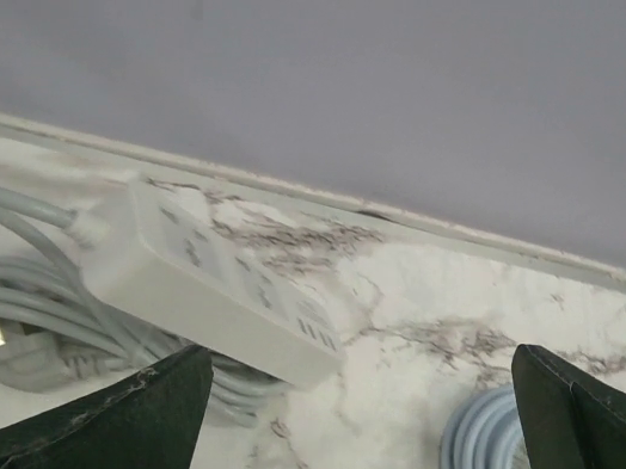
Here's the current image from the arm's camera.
**Locate the white power strip and estimate the distance from the camera (cm).**
[208, 292], 22.2 cm

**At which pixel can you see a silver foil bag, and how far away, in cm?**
not in frame

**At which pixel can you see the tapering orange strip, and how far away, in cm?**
not in this picture

